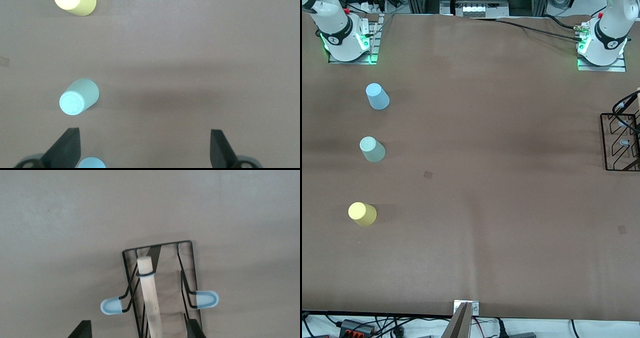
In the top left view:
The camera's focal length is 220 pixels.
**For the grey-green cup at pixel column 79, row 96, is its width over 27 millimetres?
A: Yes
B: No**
A

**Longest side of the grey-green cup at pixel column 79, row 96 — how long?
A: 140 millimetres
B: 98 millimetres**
B

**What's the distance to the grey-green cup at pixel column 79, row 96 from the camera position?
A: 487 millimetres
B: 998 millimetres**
A

